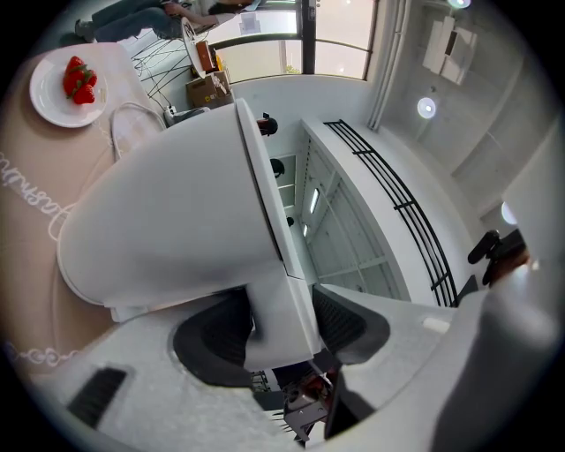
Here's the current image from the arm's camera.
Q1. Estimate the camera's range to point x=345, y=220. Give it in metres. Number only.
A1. 3.072

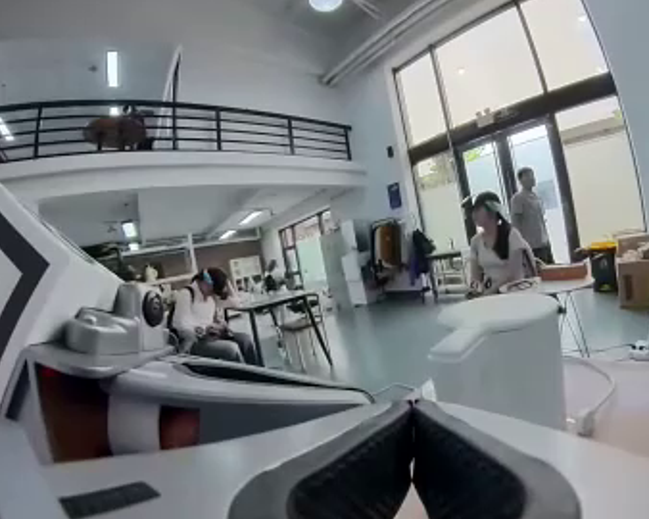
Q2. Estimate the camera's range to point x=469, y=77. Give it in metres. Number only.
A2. 3.828

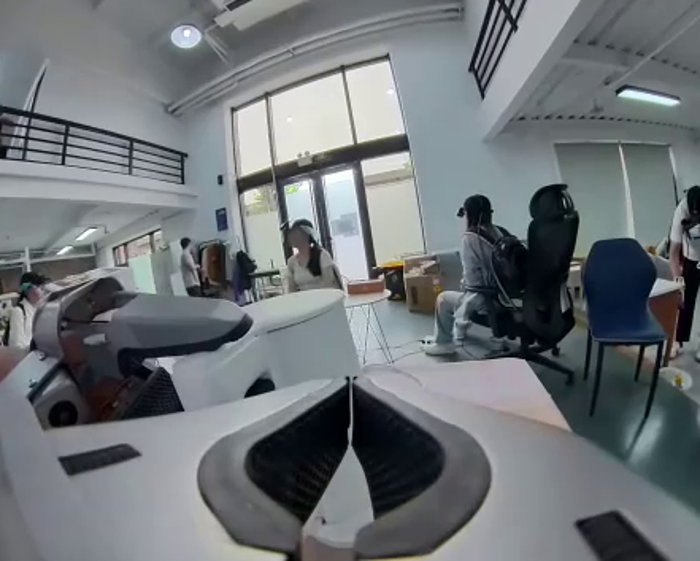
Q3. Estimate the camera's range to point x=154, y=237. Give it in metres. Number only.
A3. 4.932

